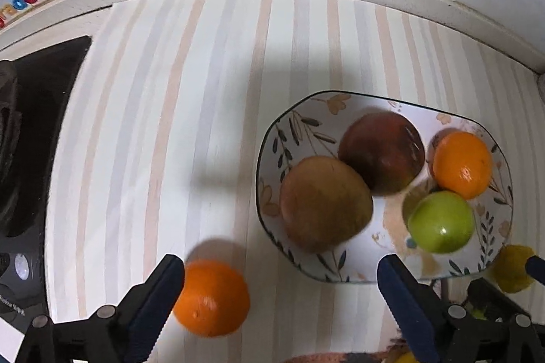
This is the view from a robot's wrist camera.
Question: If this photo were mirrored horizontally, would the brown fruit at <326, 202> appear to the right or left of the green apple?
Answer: right

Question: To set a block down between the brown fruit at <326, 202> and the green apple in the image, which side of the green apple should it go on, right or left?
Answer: left

